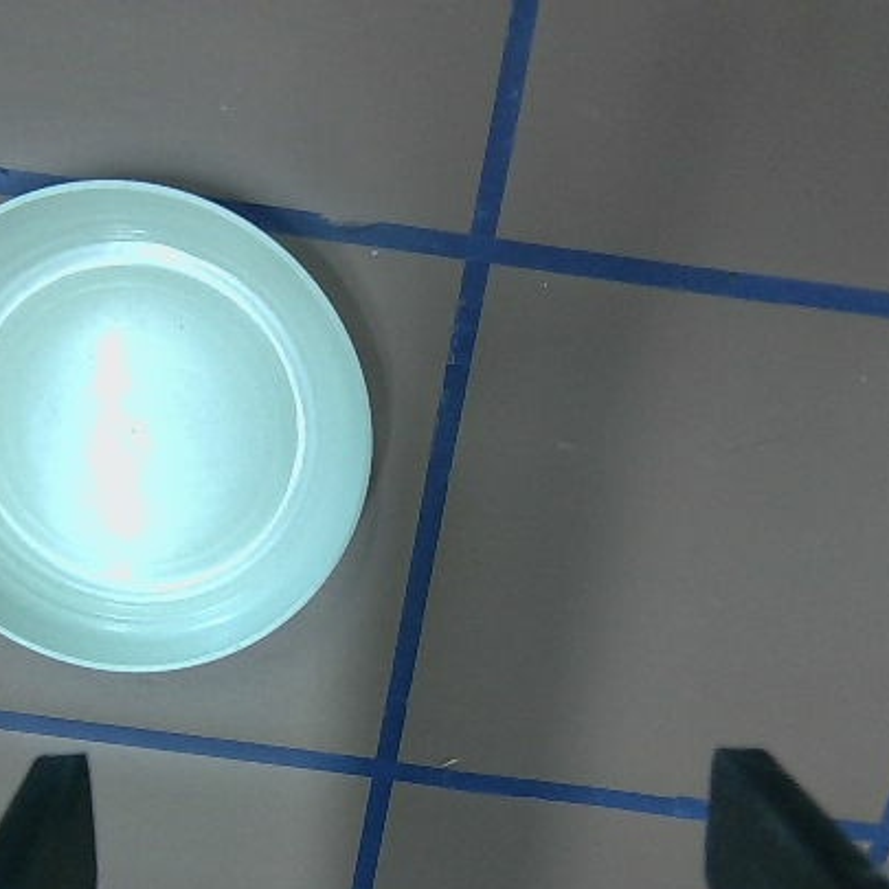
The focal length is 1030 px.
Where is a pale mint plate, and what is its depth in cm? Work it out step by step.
Position in the image: (119, 422)
Edges: (121, 183), (121, 670)
Span in the image = 670 - 183 = 487 px
Actual span ≈ 19.6 cm
Depth = focal length * actual span / span in the image = 1030 * 19.6 / 487 = 41.5 cm
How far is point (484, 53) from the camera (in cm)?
38.2
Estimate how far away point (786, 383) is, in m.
0.417
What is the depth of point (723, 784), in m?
0.139
